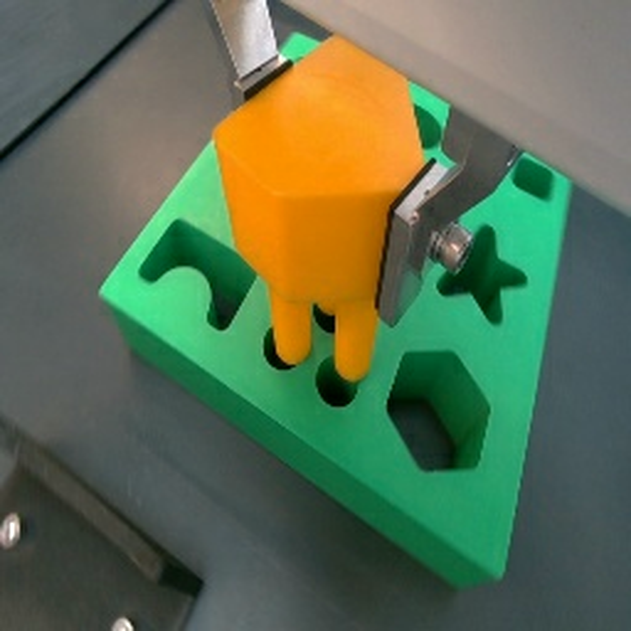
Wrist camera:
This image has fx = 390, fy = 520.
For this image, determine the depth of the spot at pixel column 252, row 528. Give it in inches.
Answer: 8.5 in.
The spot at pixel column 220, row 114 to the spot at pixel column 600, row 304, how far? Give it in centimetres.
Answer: 33.6 cm.
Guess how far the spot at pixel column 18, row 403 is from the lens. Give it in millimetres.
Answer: 239 mm.
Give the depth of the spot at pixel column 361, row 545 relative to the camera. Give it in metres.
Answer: 0.214 m.
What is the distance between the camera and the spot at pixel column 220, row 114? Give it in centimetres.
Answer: 35.5 cm.
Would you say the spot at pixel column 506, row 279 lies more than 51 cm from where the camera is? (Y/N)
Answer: N.
